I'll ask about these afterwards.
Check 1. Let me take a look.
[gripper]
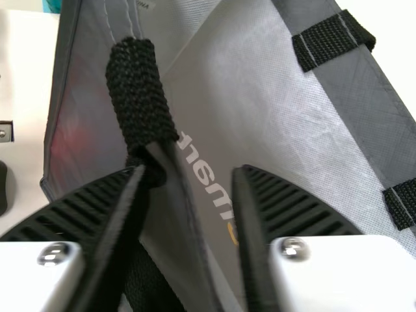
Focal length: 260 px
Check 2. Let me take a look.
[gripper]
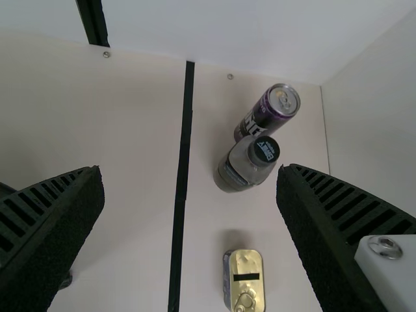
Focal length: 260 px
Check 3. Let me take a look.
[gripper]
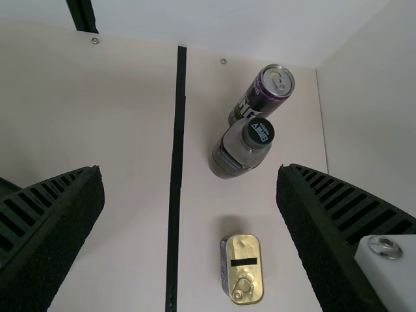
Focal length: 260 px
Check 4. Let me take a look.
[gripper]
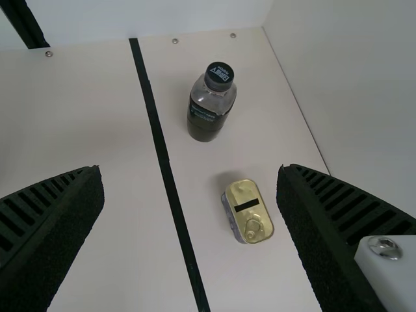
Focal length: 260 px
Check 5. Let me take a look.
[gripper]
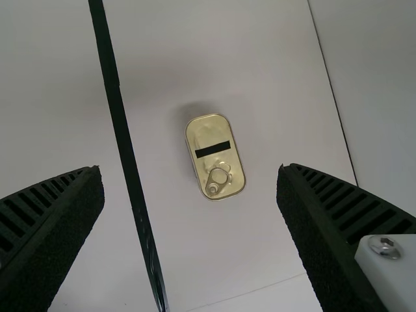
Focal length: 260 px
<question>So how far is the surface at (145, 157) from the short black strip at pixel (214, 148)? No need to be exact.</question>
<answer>10 centimeters</answer>
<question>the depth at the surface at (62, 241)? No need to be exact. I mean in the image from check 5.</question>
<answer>8 centimeters</answer>
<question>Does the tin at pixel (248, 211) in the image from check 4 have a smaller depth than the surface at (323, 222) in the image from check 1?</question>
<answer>no</answer>
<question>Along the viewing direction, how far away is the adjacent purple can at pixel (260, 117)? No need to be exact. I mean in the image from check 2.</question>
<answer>40 centimeters</answer>
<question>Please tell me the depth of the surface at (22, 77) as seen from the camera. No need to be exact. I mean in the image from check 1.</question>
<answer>45 centimeters</answer>
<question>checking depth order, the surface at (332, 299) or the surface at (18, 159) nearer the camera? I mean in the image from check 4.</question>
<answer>the surface at (332, 299)</answer>
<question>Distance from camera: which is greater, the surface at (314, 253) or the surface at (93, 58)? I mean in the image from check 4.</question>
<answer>the surface at (93, 58)</answer>
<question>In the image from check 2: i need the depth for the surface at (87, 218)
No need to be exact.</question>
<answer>10 centimeters</answer>
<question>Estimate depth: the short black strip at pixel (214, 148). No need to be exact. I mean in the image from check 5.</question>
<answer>31 centimeters</answer>
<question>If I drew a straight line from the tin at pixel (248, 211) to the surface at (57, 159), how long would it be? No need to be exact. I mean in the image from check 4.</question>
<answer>33 centimeters</answer>
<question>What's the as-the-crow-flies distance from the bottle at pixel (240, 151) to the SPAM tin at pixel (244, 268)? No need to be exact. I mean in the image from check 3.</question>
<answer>18 centimeters</answer>
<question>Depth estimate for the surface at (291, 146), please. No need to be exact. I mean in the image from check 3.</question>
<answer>52 centimeters</answer>
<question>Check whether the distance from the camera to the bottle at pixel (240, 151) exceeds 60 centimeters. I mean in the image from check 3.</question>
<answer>no</answer>
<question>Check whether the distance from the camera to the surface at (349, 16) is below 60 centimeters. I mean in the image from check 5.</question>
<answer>yes</answer>
